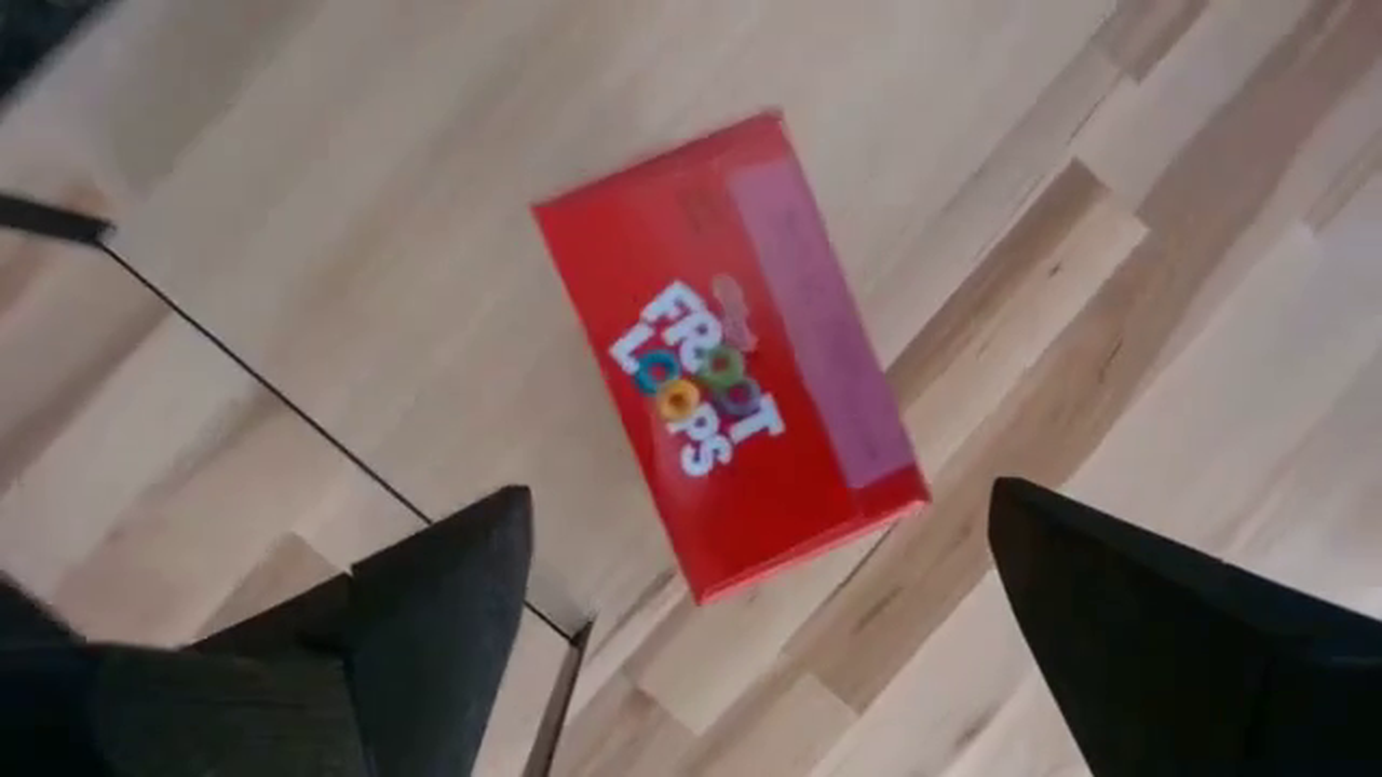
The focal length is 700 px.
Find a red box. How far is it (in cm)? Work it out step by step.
Location: (687, 244)
Endpoints: (654, 159), (817, 551)
Size in the image = sqrt((817 - 654)**2 + (551 - 159)**2) = 425 px
Real size ~ 6.8 cm
Depth = focal length * real size / size in the image = 700 * 6.8 / 425 = 11.2 cm
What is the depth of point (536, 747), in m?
0.28
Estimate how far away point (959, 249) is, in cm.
28.6
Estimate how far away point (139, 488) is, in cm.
26.8
